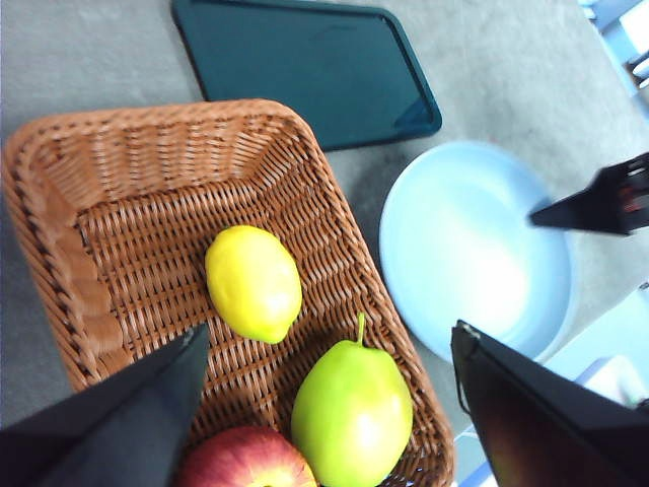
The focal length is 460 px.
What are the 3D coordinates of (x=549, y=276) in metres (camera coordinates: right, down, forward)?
(0.225, 0.034, 0.479)

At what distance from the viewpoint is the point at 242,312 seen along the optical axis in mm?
276

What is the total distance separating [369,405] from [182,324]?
13.0 centimetres

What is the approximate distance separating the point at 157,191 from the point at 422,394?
0.229m

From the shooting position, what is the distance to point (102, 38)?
0.350m

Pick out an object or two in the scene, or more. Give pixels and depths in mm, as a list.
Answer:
- red-yellow apple (249, 463): 228 mm
- flat black tray (304, 66): 441 mm
- yellow lemon (254, 283): 277 mm
- large green pear (353, 412): 265 mm
- brown wicker basket (121, 163): 290 mm
- plate (466, 254): 473 mm

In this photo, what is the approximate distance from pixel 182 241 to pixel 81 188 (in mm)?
69

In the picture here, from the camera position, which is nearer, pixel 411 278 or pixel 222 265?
pixel 222 265

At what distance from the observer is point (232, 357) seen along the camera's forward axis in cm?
30.5

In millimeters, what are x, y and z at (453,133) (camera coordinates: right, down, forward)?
(140, -127, 530)

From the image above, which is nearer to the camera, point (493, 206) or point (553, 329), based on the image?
point (553, 329)

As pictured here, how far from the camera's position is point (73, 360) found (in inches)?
8.69

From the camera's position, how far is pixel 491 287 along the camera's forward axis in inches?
18.50

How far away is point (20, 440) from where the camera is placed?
65 mm

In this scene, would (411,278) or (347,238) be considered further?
(411,278)

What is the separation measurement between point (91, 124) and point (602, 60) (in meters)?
0.873

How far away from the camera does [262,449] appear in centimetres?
23.6

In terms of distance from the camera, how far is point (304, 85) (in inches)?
17.05
